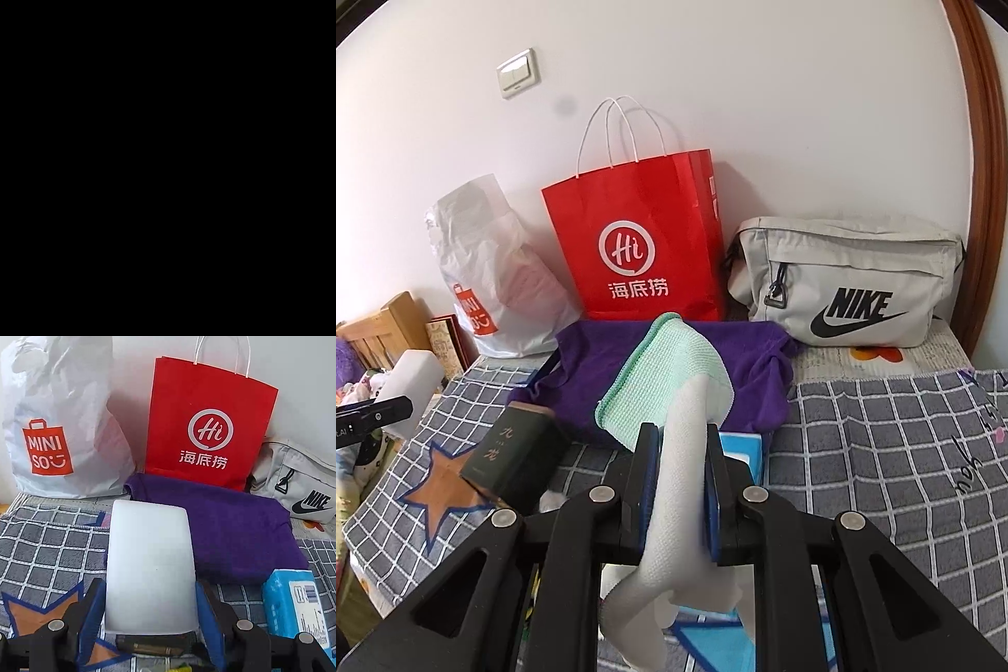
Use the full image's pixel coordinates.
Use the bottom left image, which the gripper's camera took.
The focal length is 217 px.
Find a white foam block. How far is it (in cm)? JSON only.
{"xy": [150, 565], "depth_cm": 11.4}
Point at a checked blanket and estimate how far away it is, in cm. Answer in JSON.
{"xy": [40, 551], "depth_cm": 32.7}
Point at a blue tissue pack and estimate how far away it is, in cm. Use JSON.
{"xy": [298, 604], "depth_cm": 24.4}
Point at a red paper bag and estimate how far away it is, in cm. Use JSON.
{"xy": [206, 424], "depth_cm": 35.4}
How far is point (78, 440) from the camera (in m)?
0.295
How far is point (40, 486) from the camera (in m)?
0.383
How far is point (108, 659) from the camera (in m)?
0.233
